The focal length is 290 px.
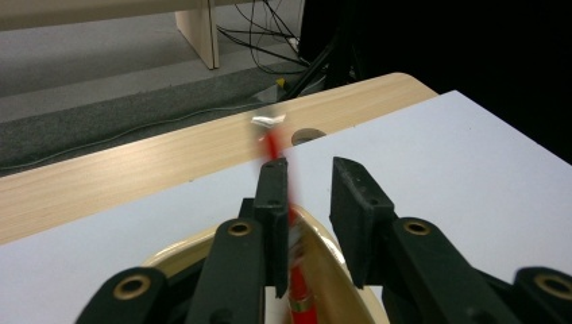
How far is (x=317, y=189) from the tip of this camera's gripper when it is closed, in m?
0.18

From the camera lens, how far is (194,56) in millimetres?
1788

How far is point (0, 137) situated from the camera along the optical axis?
119.4 centimetres

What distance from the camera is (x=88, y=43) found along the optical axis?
1.76 m

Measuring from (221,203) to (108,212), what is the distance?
0.10 metres

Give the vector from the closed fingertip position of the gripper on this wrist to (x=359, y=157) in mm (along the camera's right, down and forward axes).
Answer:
(71, -13, 209)

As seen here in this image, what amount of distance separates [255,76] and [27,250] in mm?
1582

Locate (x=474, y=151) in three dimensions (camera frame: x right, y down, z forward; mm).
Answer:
(224, -12, 346)

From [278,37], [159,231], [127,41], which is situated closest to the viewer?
[159,231]

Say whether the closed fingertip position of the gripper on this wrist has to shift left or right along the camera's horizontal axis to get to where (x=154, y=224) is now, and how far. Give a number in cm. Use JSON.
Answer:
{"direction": "left", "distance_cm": 12.0}

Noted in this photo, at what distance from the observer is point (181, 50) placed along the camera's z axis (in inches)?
71.73

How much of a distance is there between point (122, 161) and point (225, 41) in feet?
6.09

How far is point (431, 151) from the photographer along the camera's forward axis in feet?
1.11

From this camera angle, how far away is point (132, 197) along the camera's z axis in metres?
0.28

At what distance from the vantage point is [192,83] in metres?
1.59

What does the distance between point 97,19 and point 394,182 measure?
1.46 meters

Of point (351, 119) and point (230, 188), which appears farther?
point (351, 119)

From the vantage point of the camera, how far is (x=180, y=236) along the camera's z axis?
0.24m

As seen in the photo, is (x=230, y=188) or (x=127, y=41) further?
(x=127, y=41)

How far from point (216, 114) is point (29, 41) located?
1295mm

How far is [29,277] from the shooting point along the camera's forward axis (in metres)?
0.21

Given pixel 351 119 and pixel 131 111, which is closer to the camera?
pixel 351 119

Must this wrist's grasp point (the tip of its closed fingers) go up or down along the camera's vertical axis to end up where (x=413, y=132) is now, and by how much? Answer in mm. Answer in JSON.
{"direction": "up", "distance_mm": 43}

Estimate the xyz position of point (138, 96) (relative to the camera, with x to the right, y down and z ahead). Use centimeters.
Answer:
(-74.3, -33.1, 146.6)

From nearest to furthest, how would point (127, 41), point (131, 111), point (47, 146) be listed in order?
point (47, 146), point (131, 111), point (127, 41)

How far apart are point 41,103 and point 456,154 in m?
1.71

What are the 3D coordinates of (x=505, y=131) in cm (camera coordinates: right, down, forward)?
(28.4, -4.0, 37.7)
